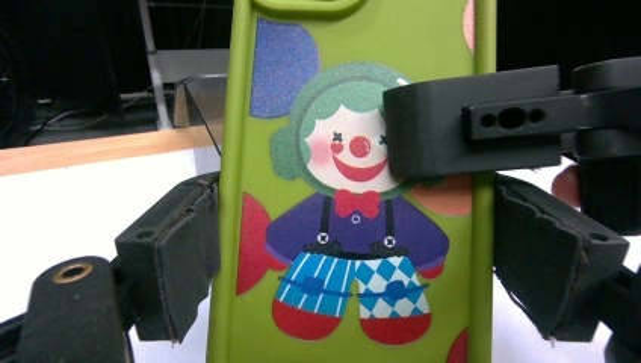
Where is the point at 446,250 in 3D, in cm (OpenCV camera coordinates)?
(3.2, 1.7, 8.2)

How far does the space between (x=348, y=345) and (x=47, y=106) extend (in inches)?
87.31

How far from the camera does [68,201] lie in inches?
11.55

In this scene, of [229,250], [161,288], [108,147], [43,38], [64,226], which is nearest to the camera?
[161,288]

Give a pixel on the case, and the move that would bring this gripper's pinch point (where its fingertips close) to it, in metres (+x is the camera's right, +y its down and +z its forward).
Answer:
(348, 227), offset (-0.003, 0.004, -0.030)

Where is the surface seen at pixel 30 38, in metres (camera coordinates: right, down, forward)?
(-1.221, -0.604, 1.376)

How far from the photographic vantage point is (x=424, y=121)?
0.242 feet

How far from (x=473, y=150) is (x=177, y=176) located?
1.059ft

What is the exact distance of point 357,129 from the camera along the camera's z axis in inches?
3.34

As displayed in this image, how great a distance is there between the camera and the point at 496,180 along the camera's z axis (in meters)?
0.08

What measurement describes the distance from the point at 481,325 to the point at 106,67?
1646 mm

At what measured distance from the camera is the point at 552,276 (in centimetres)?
6.2

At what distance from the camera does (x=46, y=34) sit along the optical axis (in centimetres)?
134.2

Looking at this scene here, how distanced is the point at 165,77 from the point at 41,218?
142.9cm

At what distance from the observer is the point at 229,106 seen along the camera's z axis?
8.5 cm

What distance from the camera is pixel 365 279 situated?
0.08m

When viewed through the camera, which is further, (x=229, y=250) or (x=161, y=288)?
(x=229, y=250)

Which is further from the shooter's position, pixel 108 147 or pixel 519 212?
pixel 108 147
